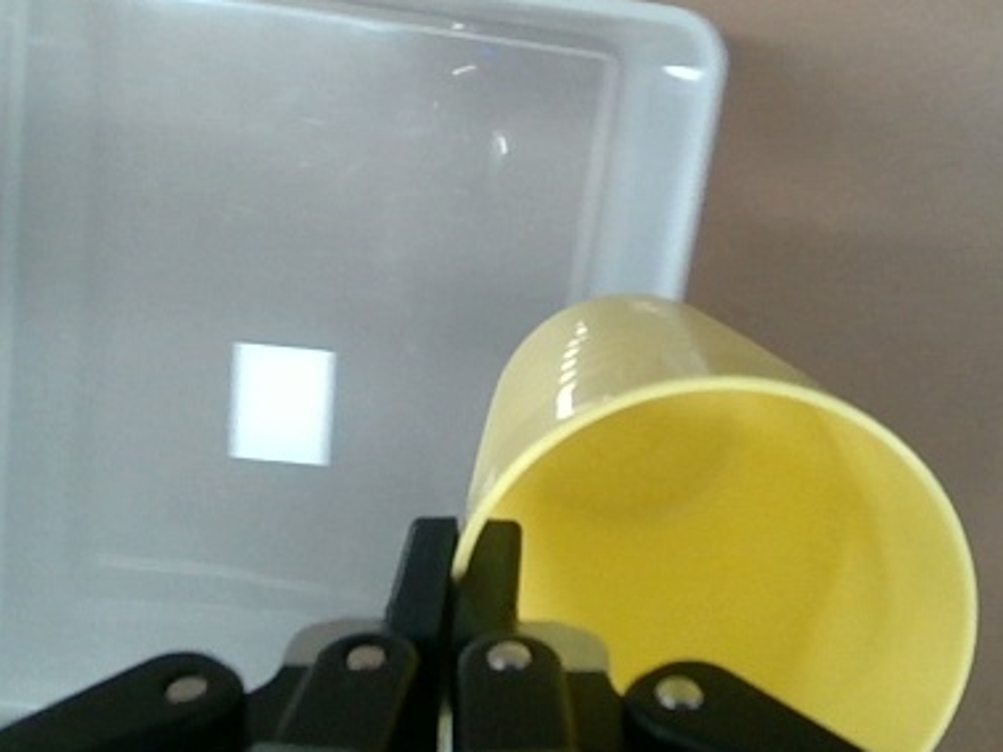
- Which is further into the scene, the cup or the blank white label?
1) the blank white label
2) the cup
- 1
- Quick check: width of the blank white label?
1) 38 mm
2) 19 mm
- 1
